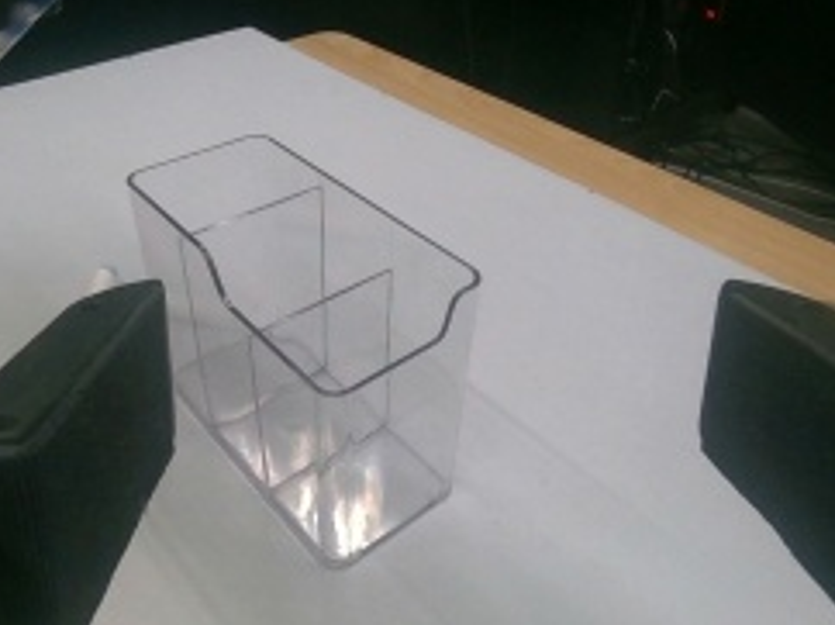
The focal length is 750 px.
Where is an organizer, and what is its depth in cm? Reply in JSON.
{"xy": [315, 250], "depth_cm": 29.3}
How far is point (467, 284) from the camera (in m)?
0.234
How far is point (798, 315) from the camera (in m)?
0.080
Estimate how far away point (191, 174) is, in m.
0.290
